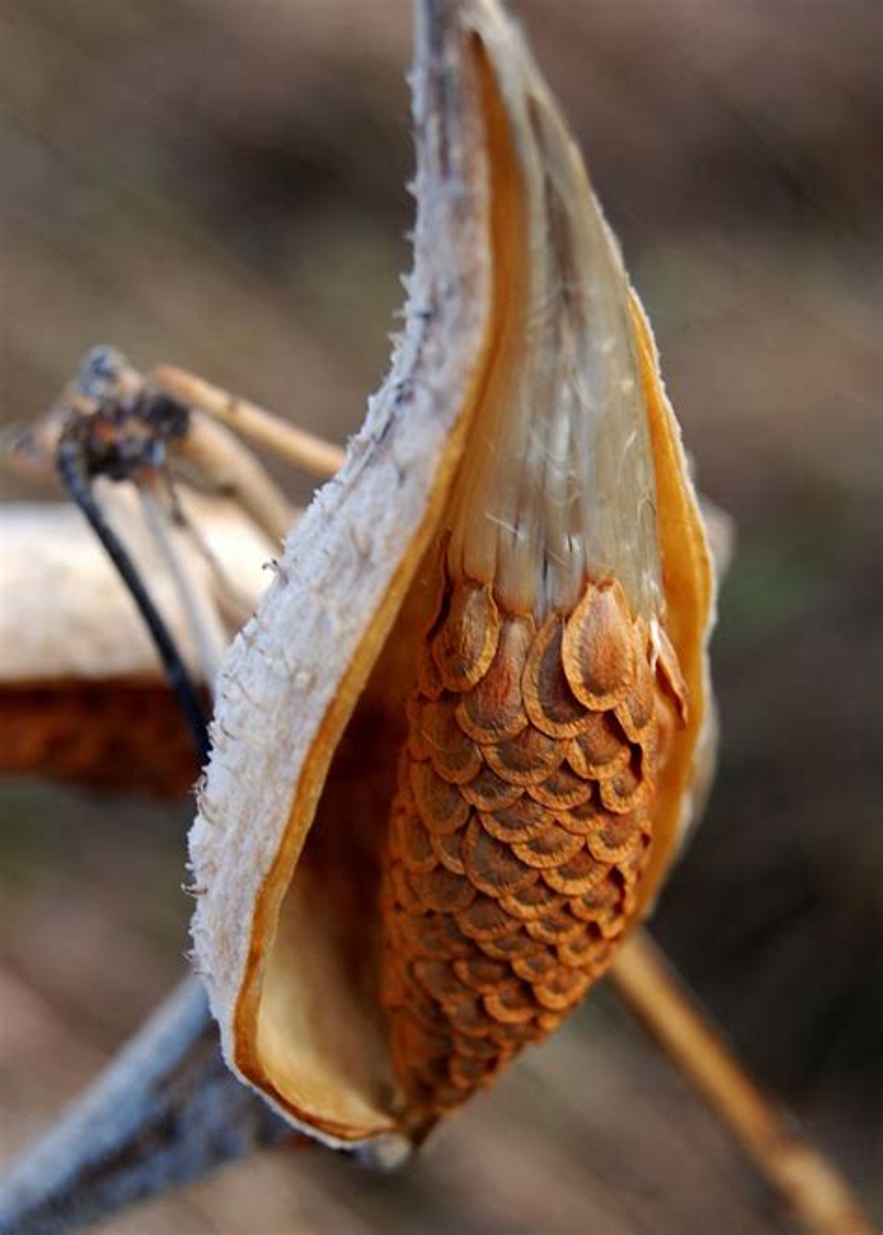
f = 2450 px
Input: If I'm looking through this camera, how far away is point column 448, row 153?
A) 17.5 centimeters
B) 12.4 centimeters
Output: B
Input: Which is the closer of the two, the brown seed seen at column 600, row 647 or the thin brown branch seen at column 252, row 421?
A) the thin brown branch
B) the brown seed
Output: B
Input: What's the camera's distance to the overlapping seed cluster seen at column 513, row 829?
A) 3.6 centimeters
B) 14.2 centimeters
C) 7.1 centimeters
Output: B
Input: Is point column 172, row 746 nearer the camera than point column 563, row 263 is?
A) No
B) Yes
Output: A
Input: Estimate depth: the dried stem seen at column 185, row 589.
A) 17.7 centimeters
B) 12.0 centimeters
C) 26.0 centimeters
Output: A
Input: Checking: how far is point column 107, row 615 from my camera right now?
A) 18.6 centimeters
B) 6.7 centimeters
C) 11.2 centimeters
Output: A
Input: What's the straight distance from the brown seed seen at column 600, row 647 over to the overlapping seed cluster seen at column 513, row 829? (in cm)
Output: 1.2 centimeters
